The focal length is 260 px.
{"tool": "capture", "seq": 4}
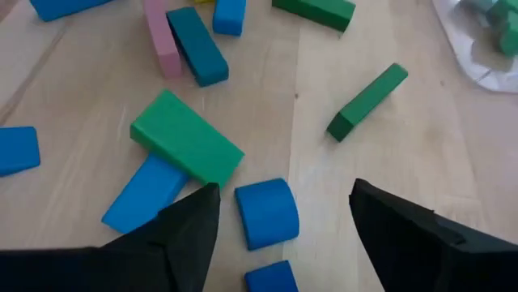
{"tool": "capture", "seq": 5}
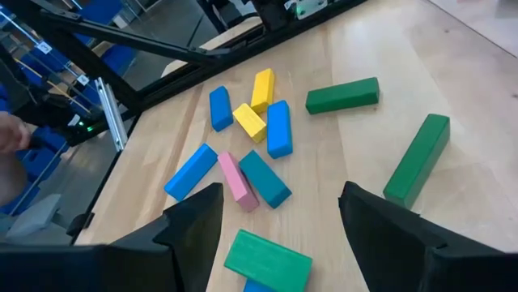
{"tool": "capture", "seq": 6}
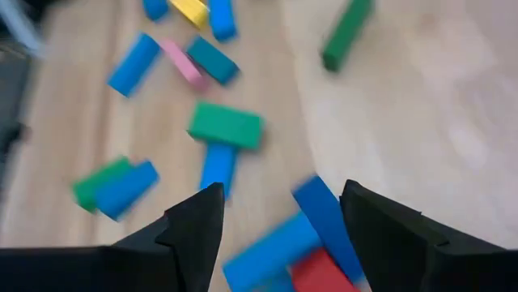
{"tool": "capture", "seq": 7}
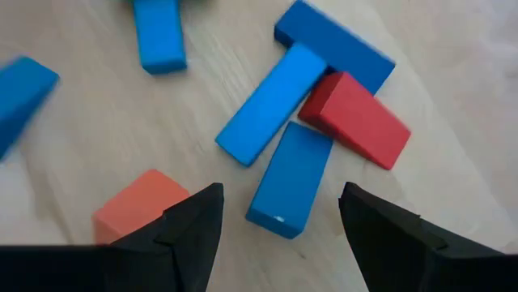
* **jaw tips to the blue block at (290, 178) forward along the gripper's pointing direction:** 0.031 m
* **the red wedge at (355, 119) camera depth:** 0.143 m
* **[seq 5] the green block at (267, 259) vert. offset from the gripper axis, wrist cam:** Down 0.087 m
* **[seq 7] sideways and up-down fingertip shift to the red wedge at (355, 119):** Right 0.042 m, up 0.020 m
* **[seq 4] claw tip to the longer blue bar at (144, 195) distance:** 0.084 m
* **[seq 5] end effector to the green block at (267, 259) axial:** 0.054 m
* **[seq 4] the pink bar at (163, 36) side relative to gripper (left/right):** Left
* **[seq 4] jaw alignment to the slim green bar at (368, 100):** Right 0.066 m, up 0.022 m
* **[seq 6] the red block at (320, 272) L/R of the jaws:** Right
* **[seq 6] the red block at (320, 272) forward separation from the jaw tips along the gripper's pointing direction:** 0.030 m
